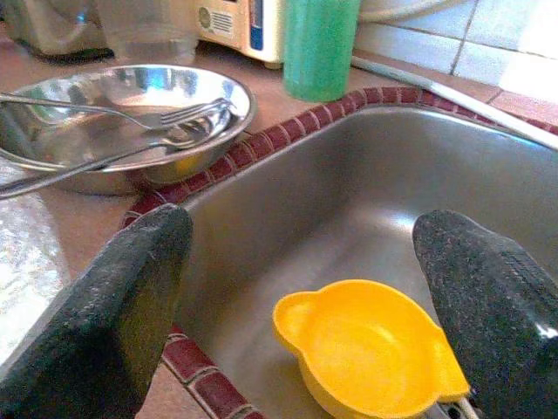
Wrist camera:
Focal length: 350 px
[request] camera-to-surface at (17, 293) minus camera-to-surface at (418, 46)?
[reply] -29 cm
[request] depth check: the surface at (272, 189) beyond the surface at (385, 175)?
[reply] no
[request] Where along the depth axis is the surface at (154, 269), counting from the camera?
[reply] 7 cm
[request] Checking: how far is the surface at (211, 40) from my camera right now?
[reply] 38 cm
